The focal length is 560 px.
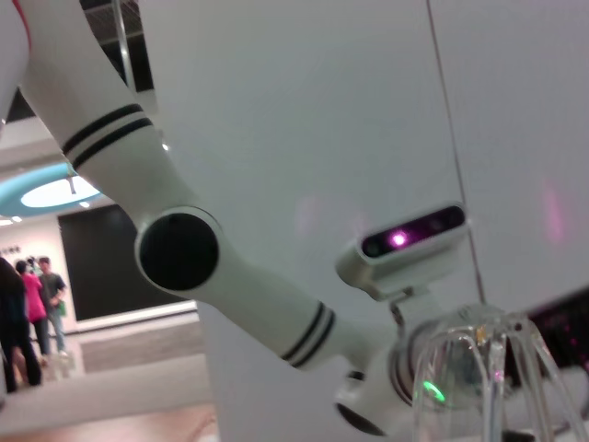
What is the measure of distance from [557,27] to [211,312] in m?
0.565

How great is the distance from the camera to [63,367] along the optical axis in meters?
3.739

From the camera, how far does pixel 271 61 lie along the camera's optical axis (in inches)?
28.88

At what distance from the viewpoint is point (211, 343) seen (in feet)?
2.456

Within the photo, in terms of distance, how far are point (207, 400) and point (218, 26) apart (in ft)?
8.219

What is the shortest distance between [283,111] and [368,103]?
110 millimetres

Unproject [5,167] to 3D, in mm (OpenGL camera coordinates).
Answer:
(-2055, 388, -3929)

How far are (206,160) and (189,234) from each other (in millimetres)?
390

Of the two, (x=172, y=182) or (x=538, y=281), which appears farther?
(x=538, y=281)

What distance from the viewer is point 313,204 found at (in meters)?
0.719

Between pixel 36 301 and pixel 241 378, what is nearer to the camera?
pixel 241 378

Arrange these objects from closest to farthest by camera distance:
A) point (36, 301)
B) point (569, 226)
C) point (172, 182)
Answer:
point (172, 182) < point (569, 226) < point (36, 301)

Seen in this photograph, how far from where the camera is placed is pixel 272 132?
0.728 meters

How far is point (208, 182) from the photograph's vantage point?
74.0cm

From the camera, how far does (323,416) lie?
0.730 m

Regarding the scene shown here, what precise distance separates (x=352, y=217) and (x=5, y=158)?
3880 mm

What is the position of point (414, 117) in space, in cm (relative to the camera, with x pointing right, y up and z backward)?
(14.3, 13.2, -70.1)

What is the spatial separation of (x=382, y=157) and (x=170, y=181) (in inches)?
14.78

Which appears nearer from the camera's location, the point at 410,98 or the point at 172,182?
the point at 172,182

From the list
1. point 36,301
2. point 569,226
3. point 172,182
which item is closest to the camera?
point 172,182

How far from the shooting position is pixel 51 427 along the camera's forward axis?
2878 mm

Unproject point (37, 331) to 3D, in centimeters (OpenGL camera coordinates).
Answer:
(-173.0, -71.2, -370.0)

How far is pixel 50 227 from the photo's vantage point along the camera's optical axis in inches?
159.19
